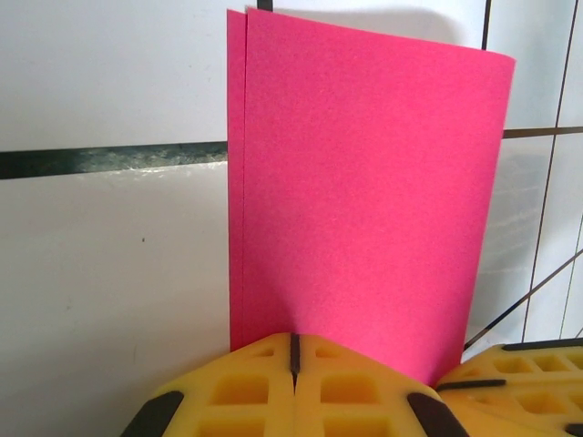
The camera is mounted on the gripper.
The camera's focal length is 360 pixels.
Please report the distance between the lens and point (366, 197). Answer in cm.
10
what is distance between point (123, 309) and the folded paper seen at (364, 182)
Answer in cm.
7
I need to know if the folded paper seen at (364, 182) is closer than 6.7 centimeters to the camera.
no
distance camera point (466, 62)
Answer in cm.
11
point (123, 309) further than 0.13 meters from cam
no
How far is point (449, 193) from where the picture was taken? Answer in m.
0.13
